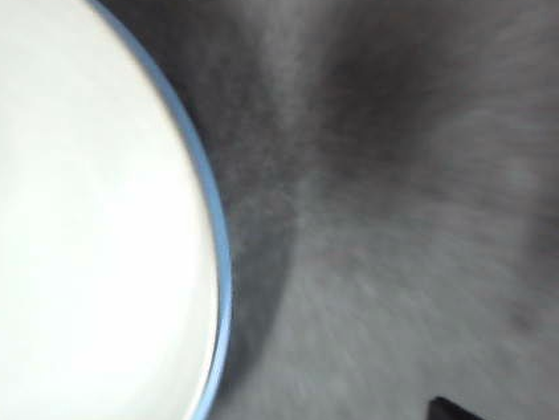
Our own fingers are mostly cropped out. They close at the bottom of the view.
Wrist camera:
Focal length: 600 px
> Should the jaws be shifted right to match up with the white plate near (3, 231)? Answer yes or no.
No.
> Along the approach axis only, how far from the fingertips to the white plate near (3, 231)? A rough figure will do. Say it as you would aloud.
Ninety-eight millimetres.
> Is moving up or moving down in the wrist cam view what aims the gripper at the white plate near (3, 231)?
Up.
